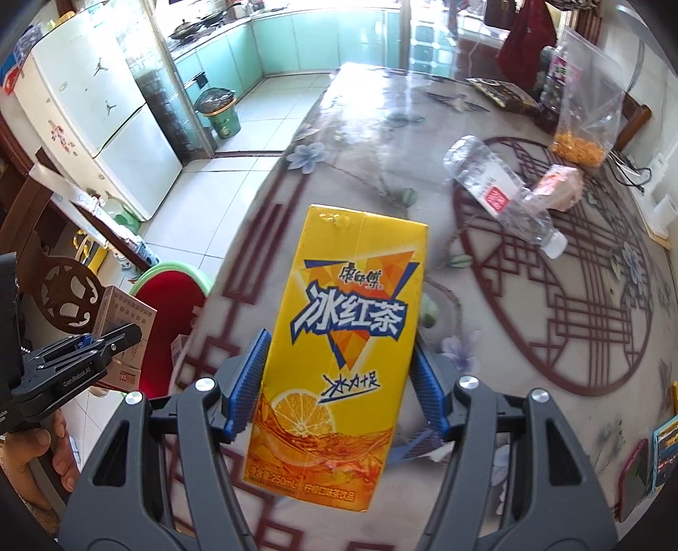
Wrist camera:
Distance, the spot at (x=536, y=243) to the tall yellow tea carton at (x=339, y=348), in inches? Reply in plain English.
The estimated distance from the tall yellow tea carton at (x=339, y=348) to the spot at (x=536, y=243) is 10.8 inches.
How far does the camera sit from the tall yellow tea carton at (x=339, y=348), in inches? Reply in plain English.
From the viewpoint of this photo, the tall yellow tea carton at (x=339, y=348) is 3.8 inches away.
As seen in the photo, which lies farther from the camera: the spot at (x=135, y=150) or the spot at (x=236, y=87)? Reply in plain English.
Between the spot at (x=135, y=150) and the spot at (x=236, y=87), the greater distance from the camera belongs to the spot at (x=236, y=87).
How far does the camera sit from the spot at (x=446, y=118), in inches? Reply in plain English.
The spot at (x=446, y=118) sits 14.6 inches from the camera.
